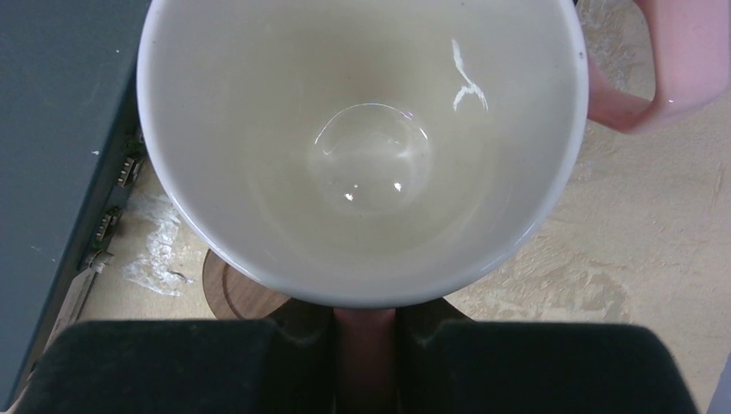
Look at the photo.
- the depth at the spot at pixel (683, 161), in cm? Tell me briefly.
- Depth: 19.6 cm.
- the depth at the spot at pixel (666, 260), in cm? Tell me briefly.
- 21.6 cm, roughly.
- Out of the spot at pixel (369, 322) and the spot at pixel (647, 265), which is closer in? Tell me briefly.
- Going with the spot at pixel (369, 322).
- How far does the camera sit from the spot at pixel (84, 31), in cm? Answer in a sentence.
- I'd say 12.1 cm.
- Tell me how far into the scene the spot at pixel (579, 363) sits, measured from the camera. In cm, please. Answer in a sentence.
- I'd say 3.2 cm.
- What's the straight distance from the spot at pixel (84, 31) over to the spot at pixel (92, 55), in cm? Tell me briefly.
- Close to 0.7 cm.
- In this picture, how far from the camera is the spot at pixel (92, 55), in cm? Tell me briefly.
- Somewhere near 12.4 cm.
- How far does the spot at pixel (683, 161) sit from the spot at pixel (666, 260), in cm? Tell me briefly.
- 5.9 cm
